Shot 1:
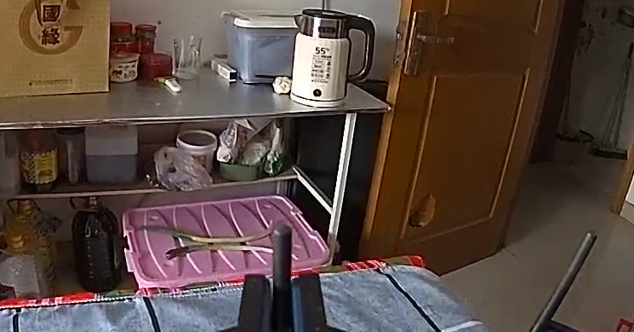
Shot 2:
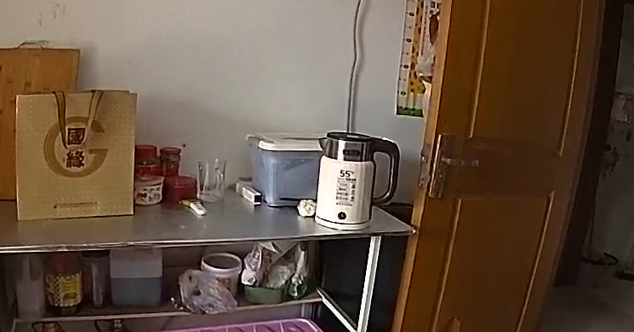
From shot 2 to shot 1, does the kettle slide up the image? Yes.
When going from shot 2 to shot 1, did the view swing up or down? Down.
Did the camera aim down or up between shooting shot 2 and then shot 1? Down.
